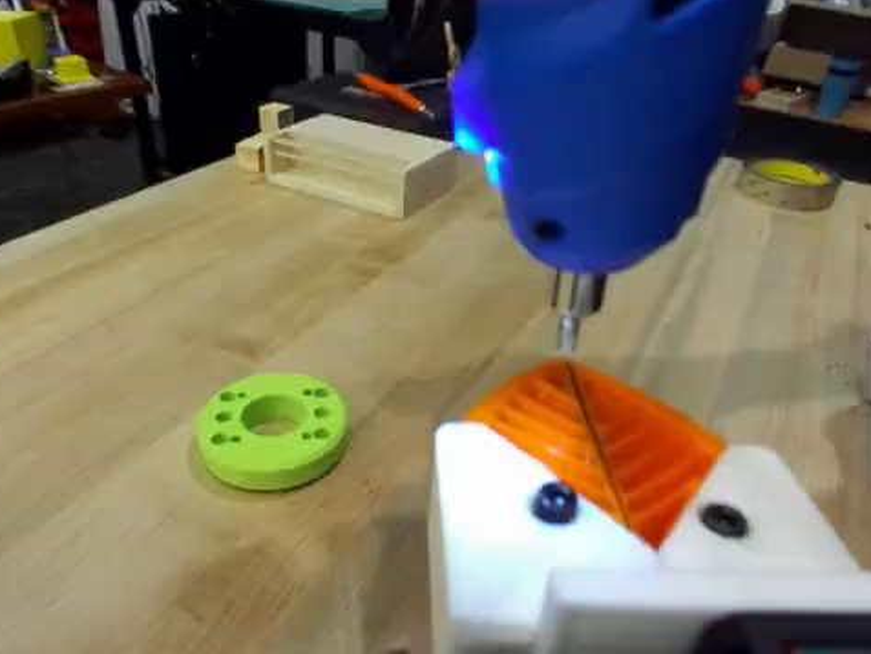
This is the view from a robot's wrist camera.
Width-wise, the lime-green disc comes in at 8.4 cm.
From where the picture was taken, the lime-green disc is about 41.2 cm away.
